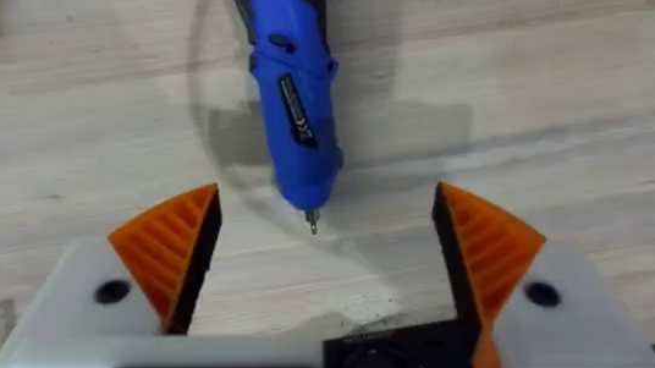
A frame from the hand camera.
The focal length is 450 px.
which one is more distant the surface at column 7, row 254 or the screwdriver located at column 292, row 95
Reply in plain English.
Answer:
Out of the surface at column 7, row 254 and the screwdriver located at column 292, row 95, the one further from the camera is the surface at column 7, row 254.
